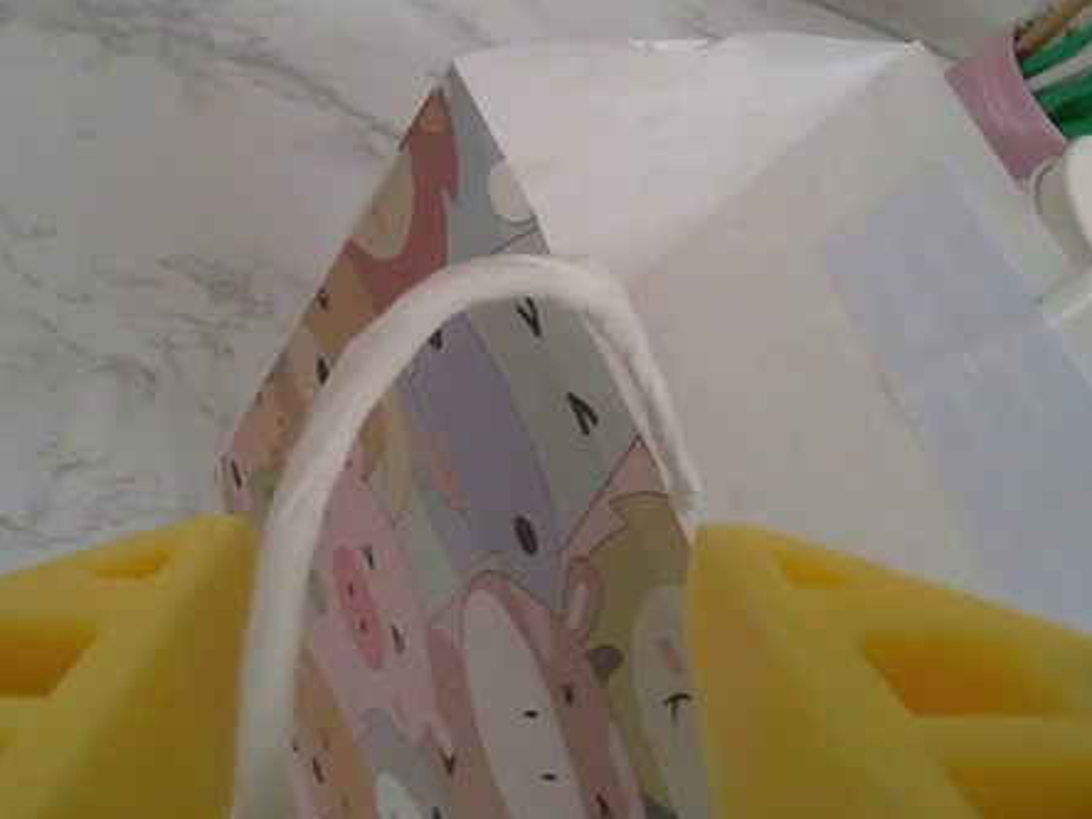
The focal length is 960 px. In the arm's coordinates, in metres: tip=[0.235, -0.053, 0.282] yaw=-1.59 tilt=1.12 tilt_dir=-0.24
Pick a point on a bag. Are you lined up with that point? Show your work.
Bag: at (546, 531)
Going straight down, the gripper lands at: (118, 769)
Gap right in the image ≈ 0.031 m
Gap up in the image ≈ 0.021 m
Image right, in the arm's axes = (cos(yaw), sin(yaw)) = (cos(-1.59), sin(-1.59)) = (-0.019, -1.000)
Image up, in the arm's axes = (-sin(yaw), cos(yaw)) = (1.000, -0.019)
Move = gap right × image right + gap up × image up = 0.031 × (-0.019, -1.000) + 0.021 × (1.000, -0.019) = (0.020, -0.031) m
New position = tip + move = (0.235, -0.053) + (0.020, -0.031) = (0.255, -0.084) m
Length of the move = √(0.020² + (-0.031)²) = 0.037 m
Lined up (within 0.02 m)? 0.037 ≥ 0.02, so no
